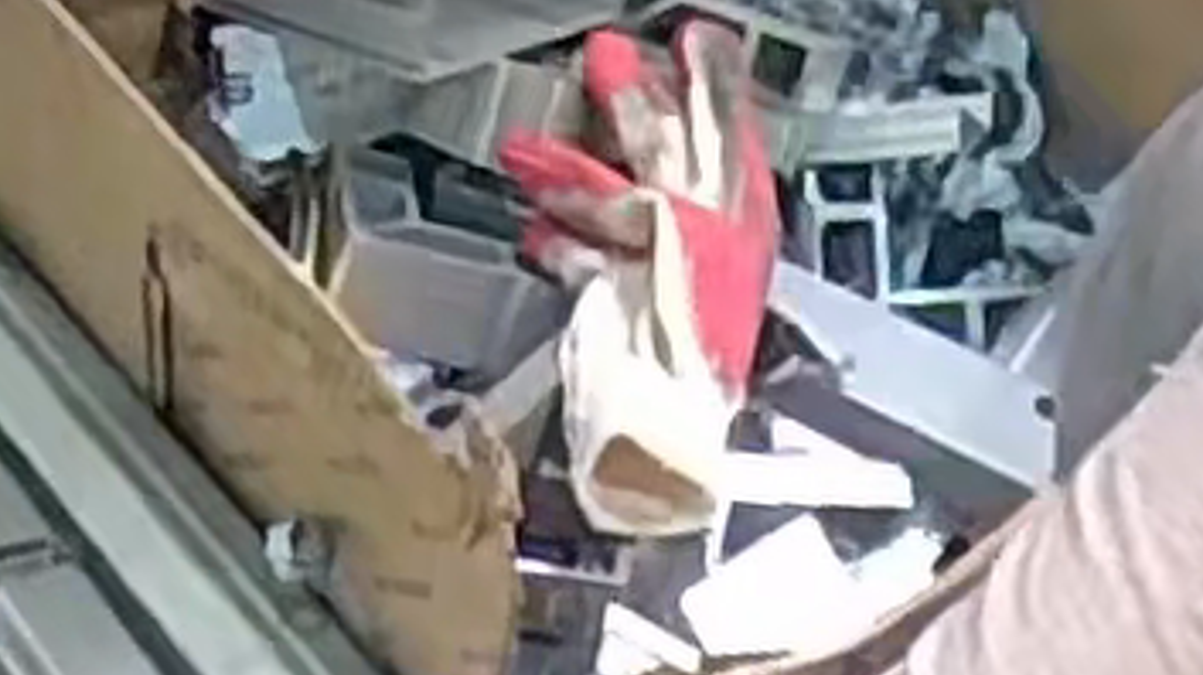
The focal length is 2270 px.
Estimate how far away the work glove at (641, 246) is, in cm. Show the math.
Opposite edges: (598, 30), (706, 532)
Actual size ≈ 19.0 cm
Size in the image = √((706 - 598)² + (532 - 30)²) = 513 px
Depth = focal length · actual size / size in the image = 2270 · 19.0 / 513 = 84.1 cm
